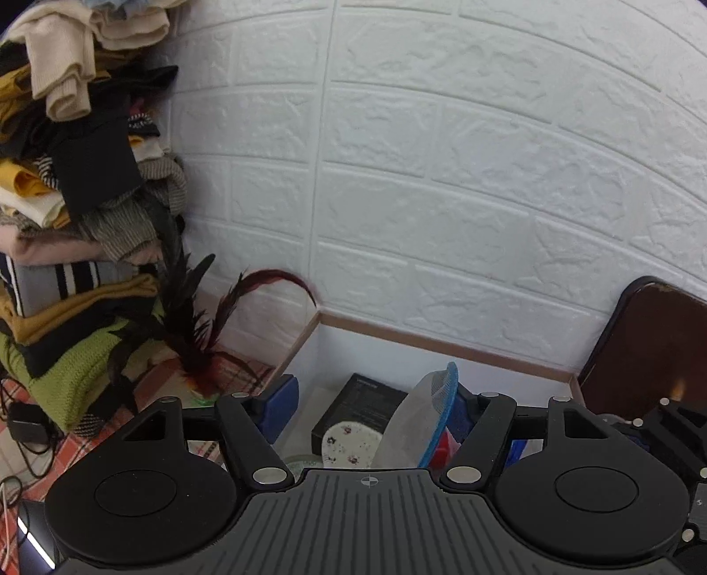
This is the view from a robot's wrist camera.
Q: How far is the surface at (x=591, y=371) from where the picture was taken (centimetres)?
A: About 29.2 centimeters
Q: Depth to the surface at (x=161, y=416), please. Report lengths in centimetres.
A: About 7.7 centimeters
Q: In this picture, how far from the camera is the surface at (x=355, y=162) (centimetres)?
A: About 27.6 centimeters
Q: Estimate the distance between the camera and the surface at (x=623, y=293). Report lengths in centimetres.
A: About 25.2 centimeters
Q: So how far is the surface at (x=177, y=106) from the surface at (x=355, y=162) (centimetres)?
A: About 22.9 centimeters
